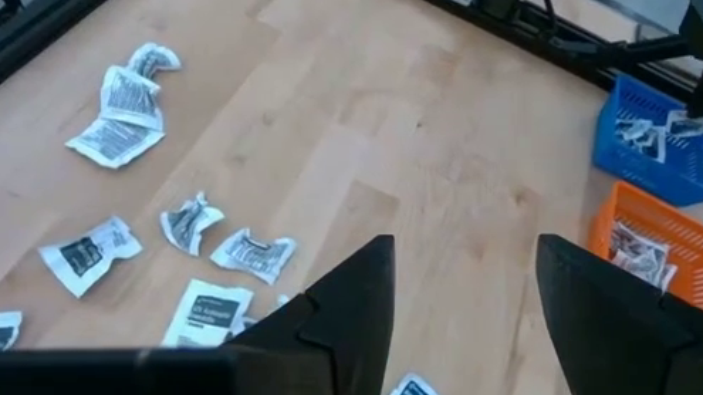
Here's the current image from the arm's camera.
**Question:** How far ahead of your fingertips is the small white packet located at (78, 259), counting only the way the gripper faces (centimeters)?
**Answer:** about 19.0 cm

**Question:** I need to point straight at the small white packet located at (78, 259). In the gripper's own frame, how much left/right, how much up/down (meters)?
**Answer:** left: 0.259 m / down: 0.118 m

